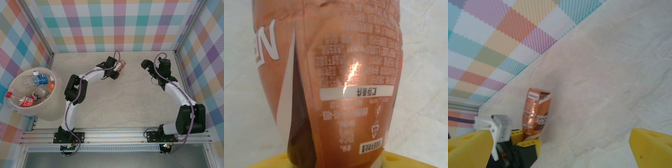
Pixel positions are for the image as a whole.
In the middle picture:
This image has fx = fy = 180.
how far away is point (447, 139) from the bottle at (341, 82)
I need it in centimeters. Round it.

around 12cm

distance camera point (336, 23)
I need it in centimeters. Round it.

around 6cm

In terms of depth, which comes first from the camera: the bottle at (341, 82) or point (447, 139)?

the bottle at (341, 82)

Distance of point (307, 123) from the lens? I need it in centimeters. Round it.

around 6cm

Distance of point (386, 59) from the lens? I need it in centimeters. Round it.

around 6cm

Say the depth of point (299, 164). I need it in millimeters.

around 64mm

